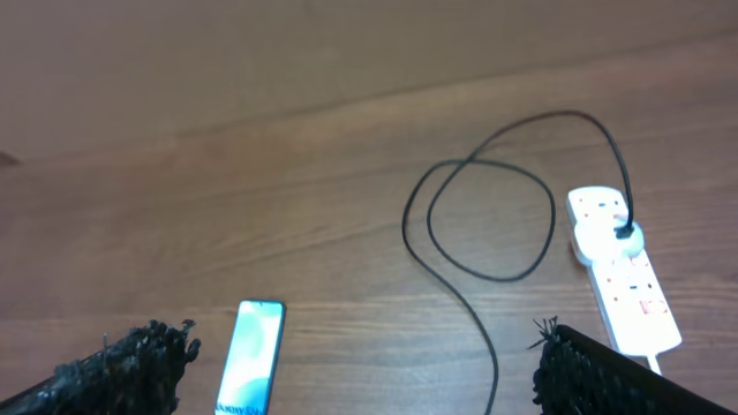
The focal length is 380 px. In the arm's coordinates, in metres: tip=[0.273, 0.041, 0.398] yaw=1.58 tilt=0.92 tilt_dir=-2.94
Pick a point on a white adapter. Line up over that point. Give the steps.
White adapter: pixel (629, 294)
Spot straight below the gripper: (445, 383)
Offset right in the picture ≈ 0.214 m
Offset up in the picture ≈ 0.091 m
Picture right, in the arm's axes = (cos(yaw), sin(yaw)) = (cos(1.58), sin(1.58)) = (-0.009, 1.000)
Picture up, in the arm's axes = (-sin(yaw), cos(yaw)) = (-1.000, -0.009)
Move = offset right × picture right + offset up × picture up = 0.214 × (-0.009, 1.000) + 0.091 × (-1.000, -0.009) = (-0.093, 0.213) m
New position = tip + move = (0.273, 0.041) + (-0.093, 0.213) = (0.180, 0.254) m
Distance to move = √((-0.093)² + 0.213²) = 0.232 m
Lined up before moving (within 0.02 m)? 0.232 ≥ 0.02, so no
